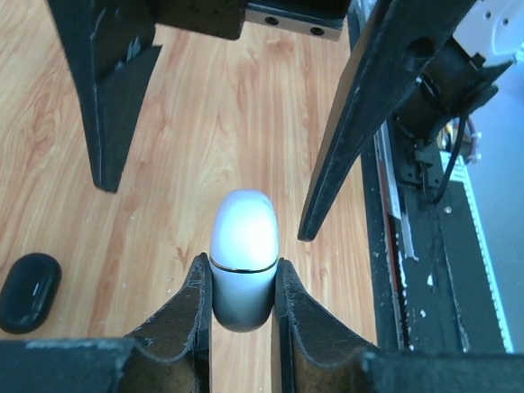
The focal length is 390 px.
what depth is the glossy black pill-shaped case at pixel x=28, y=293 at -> 306 mm
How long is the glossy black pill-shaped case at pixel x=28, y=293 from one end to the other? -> 65 mm
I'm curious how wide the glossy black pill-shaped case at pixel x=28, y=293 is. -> 39 mm
